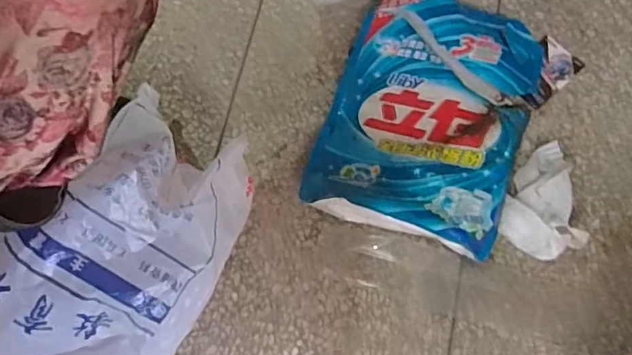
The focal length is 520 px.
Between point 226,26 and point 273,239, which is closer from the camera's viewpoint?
point 273,239

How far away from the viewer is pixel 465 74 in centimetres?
60.1

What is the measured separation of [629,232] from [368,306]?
29.2cm

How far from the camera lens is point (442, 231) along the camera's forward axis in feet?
1.685

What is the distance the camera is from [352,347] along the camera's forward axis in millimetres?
541

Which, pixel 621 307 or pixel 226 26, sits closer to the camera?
pixel 621 307

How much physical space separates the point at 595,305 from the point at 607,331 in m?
0.028

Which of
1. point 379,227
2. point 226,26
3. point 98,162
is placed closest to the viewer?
point 98,162

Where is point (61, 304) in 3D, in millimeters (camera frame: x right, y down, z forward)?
(-204, 102, 429)

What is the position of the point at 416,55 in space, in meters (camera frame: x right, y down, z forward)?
(0.119, -0.145, 0.607)

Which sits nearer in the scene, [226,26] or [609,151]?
[609,151]

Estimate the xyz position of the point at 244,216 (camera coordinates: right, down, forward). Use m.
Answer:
(-0.071, 0.038, 0.524)

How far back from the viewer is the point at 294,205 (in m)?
0.579

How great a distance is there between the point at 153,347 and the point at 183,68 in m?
0.329

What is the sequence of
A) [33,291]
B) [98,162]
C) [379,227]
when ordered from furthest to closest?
[379,227], [98,162], [33,291]

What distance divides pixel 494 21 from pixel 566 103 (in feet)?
0.420

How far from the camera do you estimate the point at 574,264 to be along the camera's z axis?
54.4 cm

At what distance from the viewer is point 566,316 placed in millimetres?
531

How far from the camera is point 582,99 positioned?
59.1 centimetres

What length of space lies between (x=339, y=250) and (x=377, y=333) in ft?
0.307

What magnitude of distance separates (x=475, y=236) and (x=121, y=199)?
334 mm

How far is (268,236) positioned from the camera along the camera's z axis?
578 mm

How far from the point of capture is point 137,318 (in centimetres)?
44.9
